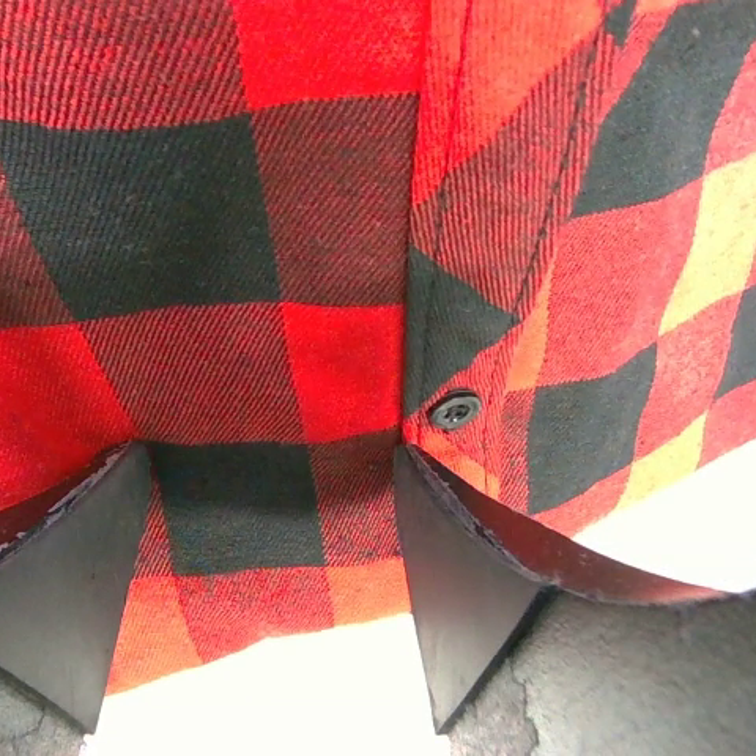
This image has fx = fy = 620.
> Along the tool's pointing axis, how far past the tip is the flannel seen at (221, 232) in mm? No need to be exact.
approximately 13 mm
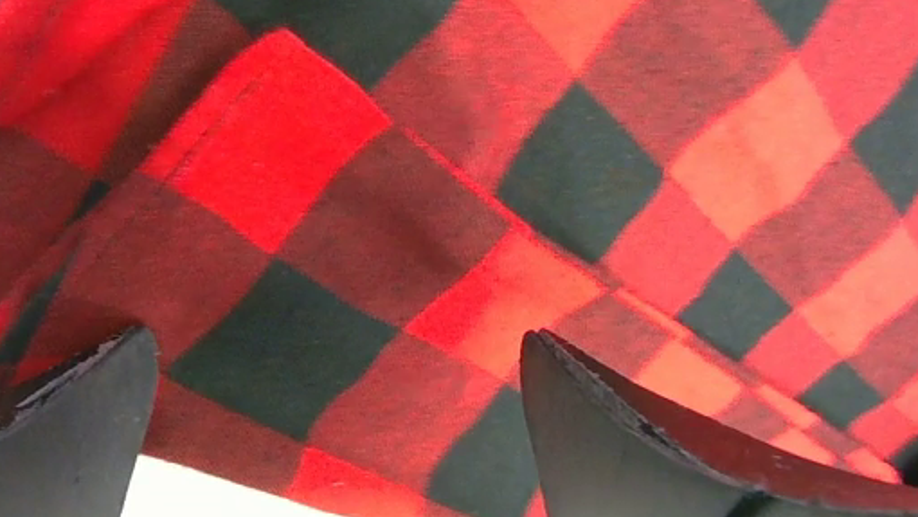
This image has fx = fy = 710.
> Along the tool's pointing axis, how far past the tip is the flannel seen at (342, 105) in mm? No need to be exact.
approximately 28 mm
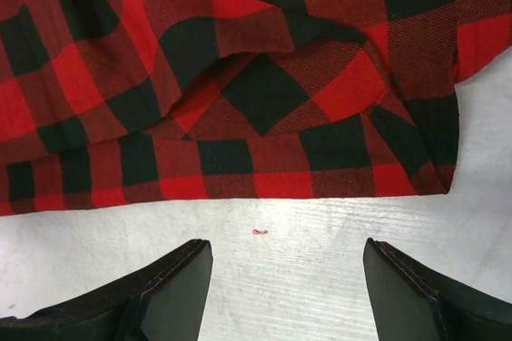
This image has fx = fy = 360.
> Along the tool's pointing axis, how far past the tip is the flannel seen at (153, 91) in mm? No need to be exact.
approximately 122 mm
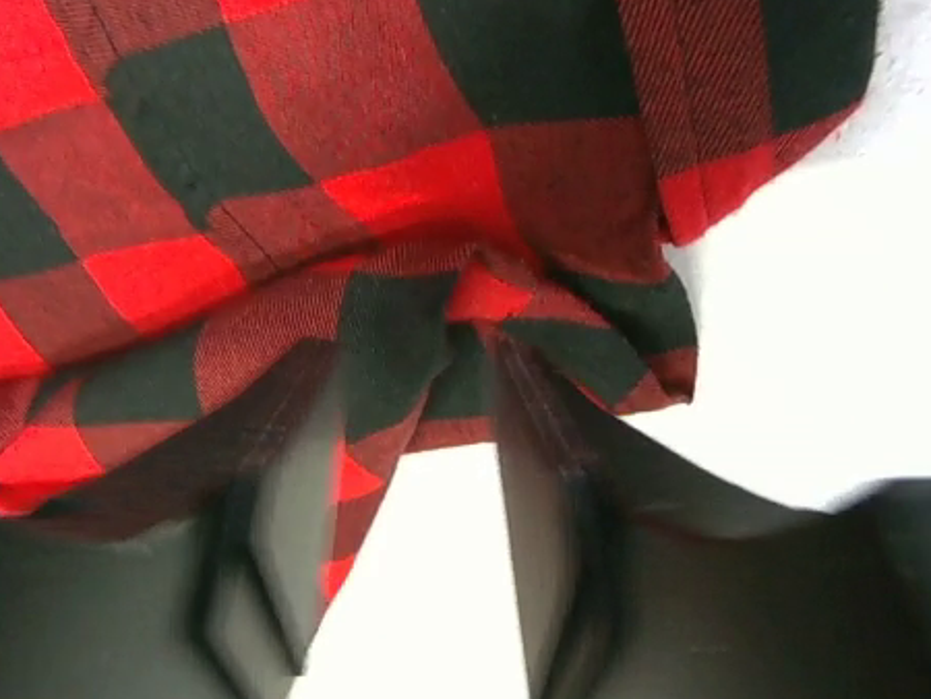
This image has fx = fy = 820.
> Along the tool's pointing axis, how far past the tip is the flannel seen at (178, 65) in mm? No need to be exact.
approximately 57 mm
